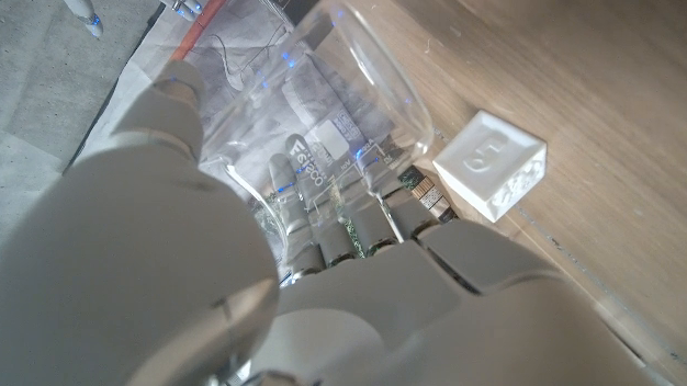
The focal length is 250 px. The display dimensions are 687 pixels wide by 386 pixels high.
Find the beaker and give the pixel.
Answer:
(322,138)

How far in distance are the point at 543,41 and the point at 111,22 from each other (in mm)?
1027

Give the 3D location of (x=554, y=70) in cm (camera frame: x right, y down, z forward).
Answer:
(9.8, -5.2, 11.7)

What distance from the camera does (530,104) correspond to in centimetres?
15.0

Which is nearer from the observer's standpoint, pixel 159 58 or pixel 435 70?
pixel 435 70

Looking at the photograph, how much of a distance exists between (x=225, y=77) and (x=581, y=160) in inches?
30.76

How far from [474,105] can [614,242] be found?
15.2cm

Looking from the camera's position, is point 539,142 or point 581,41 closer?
point 581,41

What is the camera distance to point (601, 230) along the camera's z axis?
0.203 m

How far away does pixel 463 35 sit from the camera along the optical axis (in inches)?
5.81

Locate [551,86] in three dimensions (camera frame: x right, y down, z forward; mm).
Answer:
(104, -49, 126)

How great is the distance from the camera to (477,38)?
0.141 m

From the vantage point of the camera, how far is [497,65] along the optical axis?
145 millimetres

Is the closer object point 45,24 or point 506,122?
point 506,122

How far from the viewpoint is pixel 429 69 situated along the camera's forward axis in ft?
0.715

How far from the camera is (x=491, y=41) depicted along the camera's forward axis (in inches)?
5.28

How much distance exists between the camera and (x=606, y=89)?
0.343ft

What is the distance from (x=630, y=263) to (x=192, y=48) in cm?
96.4
